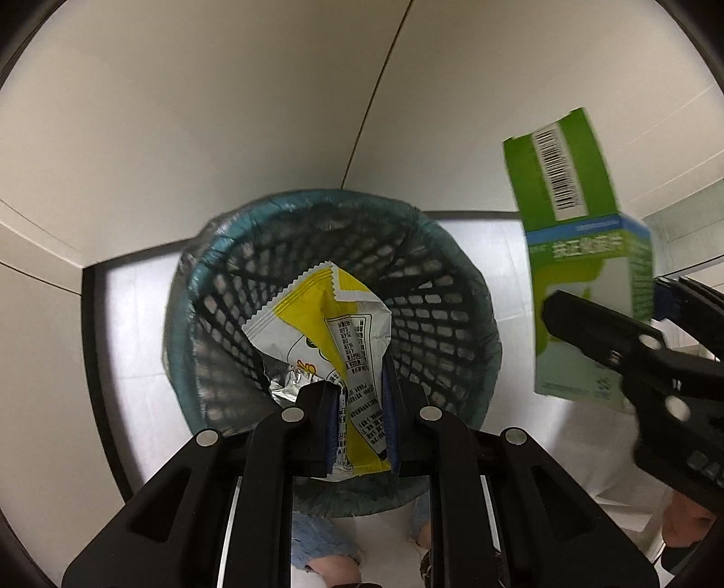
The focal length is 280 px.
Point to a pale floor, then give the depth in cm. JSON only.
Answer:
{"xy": [492, 244], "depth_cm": 57.2}

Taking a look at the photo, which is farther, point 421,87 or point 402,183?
point 402,183

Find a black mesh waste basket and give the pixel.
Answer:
(452, 316)

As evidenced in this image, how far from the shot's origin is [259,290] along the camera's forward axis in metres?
0.31

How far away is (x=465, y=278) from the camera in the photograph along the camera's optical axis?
23.7 centimetres

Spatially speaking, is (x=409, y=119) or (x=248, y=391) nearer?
(x=409, y=119)

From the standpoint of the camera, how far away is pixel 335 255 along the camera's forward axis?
0.32 meters

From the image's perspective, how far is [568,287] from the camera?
0.292 ft

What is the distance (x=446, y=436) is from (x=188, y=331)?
0.19 m

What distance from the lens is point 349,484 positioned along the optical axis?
0.654ft

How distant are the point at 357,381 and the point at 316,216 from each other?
17.0 centimetres

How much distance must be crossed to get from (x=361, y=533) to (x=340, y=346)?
537mm

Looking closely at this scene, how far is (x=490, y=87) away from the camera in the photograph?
0.15 m

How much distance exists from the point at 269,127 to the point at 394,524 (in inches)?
25.70

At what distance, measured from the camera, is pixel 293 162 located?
22.7 cm

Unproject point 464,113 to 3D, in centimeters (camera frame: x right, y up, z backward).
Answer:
(8.9, 15.6, -18.7)

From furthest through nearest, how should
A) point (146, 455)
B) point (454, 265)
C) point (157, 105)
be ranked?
point (146, 455) > point (454, 265) > point (157, 105)

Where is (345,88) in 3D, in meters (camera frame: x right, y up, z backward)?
(-0.009, 0.144, -0.152)

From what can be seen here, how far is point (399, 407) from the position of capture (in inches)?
3.20
